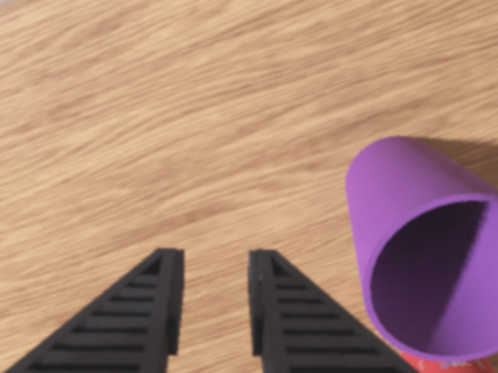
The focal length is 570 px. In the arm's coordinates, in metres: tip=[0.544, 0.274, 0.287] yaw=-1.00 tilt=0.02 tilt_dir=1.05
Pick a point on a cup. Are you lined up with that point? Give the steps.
Cup: pixel (445, 254)
Where the gripper would land: (222, 75)
Gap right in the image ≈ 0.118 m
Gap up in the image ≈ -0.084 m
Image right, in the arm's axes = (cos(yaw), sin(yaw)) = (cos(-1.00), sin(-1.00)) = (0.540, -0.841)
Image up, in the arm's axes = (-sin(yaw), cos(yaw)) = (0.841, 0.540)
Move = gap right × image right + gap up × image up = 0.118 × (0.540, -0.841) + (-0.084) × (0.841, 0.540) = (-0.007, -0.145) m
Target = tip + move = (0.544, 0.274) + (-0.007, -0.145) = (0.537, 0.129) m
Length of the move = √((-0.007)² + (-0.145)²) = 0.145 m
Lined up (within 0.02 m)? 0.145 ≥ 0.02, so no
